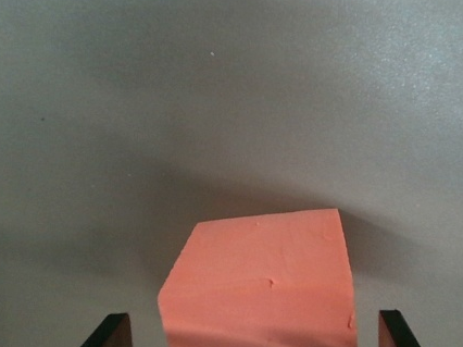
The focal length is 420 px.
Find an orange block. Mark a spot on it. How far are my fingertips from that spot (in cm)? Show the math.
Where the fingertips would meet: at (256, 317), depth ≈ 16.4 cm
Orange block: at (255, 298), depth ≈ 12.9 cm
Ahead = object depth - fingertip depth = 12.9 - 16.4 = -3.5 cm
Right of the fingertips ≈ 0.2 cm
Down from the fingertips ≈ -1.8 cm
Total distance = sqrt(ahead^2 + right^2 + down^2) = sqrt((-3.5)^2 + 0.2^2 + (-1.8)^2) = 3.9 cm
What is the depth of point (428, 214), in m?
0.183
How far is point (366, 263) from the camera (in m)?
0.191
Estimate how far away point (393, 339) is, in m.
0.127
